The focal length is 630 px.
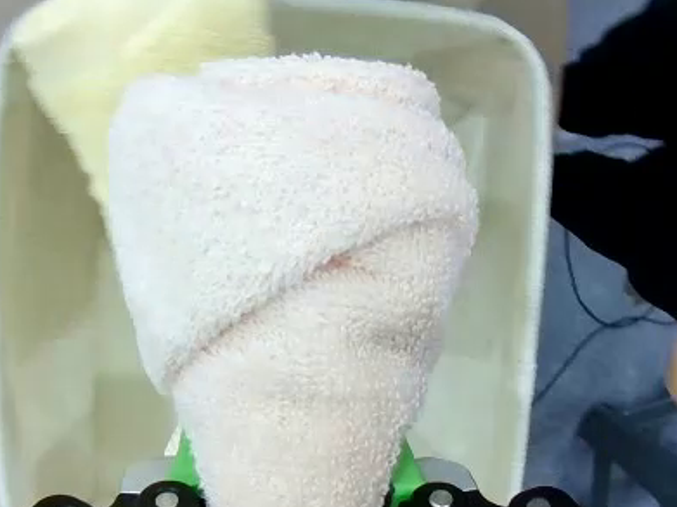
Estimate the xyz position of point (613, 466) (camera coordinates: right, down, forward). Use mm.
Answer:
(676, 512, 1377)

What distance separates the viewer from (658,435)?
1.367 metres

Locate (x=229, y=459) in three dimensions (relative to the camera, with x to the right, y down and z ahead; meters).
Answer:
(-0.019, 0.036, 0.106)

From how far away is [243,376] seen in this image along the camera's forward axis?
103 mm

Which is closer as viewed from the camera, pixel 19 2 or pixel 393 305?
pixel 393 305

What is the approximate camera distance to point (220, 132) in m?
0.104

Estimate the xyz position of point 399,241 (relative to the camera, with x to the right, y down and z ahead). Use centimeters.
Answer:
(1.0, -0.2, 10.5)

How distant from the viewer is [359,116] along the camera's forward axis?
0.106 meters

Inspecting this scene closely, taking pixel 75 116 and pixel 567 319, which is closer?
pixel 75 116

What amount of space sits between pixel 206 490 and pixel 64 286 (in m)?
0.214

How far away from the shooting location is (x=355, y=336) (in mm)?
104

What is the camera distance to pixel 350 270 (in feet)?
0.338

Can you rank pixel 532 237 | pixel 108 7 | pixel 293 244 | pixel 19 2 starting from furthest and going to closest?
pixel 19 2 > pixel 532 237 > pixel 108 7 > pixel 293 244

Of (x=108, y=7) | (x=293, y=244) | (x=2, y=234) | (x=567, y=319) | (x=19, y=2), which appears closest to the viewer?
(x=293, y=244)

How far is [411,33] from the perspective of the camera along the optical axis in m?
0.248

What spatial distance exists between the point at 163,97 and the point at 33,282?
174 mm

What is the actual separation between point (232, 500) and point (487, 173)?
223mm

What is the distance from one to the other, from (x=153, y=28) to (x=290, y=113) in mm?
95

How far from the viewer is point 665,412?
1363 millimetres

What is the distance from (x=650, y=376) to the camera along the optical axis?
54.75 inches

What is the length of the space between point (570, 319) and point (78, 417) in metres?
1.212

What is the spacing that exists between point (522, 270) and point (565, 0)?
8.01 inches

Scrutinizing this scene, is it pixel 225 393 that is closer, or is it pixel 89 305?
pixel 225 393
